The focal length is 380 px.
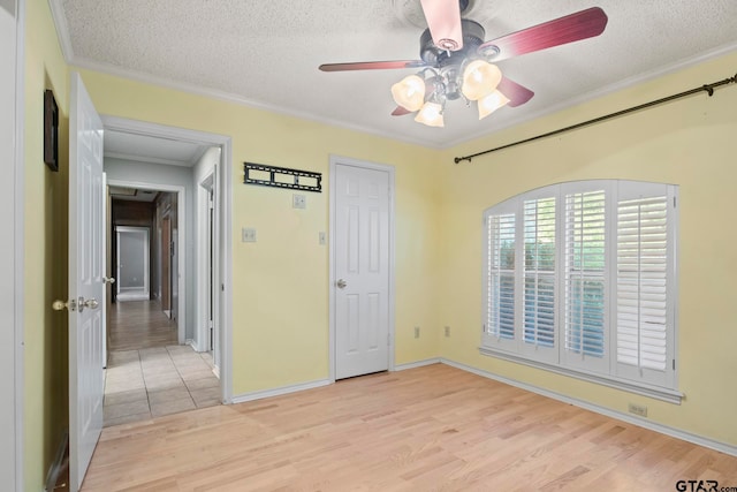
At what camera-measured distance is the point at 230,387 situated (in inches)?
122

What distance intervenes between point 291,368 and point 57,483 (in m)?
1.69

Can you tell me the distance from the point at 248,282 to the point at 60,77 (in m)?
1.82

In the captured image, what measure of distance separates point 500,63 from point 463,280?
223 centimetres

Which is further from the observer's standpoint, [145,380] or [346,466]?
[145,380]

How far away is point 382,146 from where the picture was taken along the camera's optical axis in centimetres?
402

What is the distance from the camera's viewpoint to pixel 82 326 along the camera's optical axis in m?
2.02

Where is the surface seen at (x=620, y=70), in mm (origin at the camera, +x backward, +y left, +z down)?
(-2643, -1753, -1219)

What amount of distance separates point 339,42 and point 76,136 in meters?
1.52

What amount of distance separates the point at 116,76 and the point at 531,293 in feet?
12.2

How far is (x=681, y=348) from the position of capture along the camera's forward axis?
8.28 ft

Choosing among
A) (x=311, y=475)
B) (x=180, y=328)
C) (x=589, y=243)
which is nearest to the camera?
(x=311, y=475)

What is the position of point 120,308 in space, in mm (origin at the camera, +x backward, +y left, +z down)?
(-8727, 5709, 1431)

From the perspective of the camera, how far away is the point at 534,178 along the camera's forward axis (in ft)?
11.2

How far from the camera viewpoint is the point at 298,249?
3469 mm

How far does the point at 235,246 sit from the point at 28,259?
1597mm

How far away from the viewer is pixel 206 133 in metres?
3.05

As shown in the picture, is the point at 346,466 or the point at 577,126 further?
the point at 577,126

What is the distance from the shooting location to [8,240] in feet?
4.50

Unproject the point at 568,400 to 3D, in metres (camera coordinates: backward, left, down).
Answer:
(-3.13, -1.65, 1.27)

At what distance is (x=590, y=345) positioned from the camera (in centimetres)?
299

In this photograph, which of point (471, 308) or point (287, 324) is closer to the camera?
point (287, 324)

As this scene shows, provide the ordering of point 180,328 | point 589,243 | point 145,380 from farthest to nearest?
1. point 180,328
2. point 145,380
3. point 589,243
